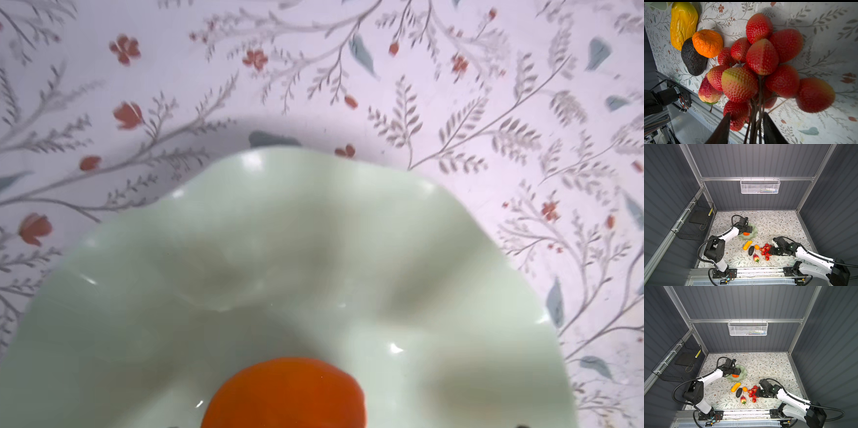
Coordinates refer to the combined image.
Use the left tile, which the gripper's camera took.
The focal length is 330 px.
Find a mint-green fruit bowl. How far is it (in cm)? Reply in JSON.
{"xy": [283, 250], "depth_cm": 15.6}
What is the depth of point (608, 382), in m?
0.213
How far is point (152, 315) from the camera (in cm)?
13.8
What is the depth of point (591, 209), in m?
0.230
